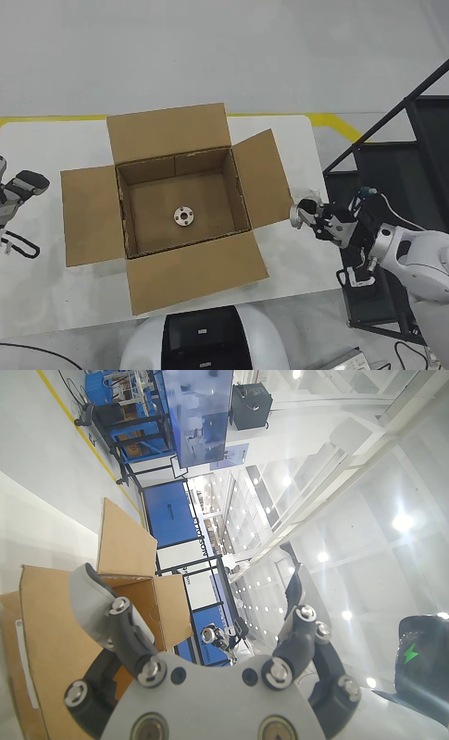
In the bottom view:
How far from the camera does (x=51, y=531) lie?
35.8 cm

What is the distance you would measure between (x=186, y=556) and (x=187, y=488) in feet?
4.937

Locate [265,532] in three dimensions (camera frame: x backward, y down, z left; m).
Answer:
(-6.106, -0.920, -1.838)

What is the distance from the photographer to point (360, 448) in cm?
329.1

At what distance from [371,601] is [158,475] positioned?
5846mm

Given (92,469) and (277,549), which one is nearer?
(92,469)

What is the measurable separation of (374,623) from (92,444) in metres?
6.619

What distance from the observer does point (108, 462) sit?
2255 millimetres

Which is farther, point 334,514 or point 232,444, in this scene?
point 334,514

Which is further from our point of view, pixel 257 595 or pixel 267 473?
pixel 257 595

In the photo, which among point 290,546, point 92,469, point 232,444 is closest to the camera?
point 92,469

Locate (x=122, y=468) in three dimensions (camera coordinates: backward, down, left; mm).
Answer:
(-2599, -1428, 1462)

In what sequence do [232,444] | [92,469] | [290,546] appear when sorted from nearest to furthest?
1. [92,469]
2. [232,444]
3. [290,546]

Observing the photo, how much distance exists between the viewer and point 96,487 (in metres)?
1.788

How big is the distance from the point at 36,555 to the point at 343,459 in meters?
5.513

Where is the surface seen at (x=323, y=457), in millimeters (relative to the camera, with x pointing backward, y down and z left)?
(-4133, -2562, -2804)

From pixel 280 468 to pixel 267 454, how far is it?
145.4 cm

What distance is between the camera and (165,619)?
0.533 meters

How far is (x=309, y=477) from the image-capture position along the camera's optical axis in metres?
4.582

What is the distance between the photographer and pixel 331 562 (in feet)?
15.503

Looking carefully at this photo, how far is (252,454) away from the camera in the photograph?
355.0 centimetres

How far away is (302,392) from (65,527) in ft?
15.876

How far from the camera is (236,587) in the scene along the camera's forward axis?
7.157 m
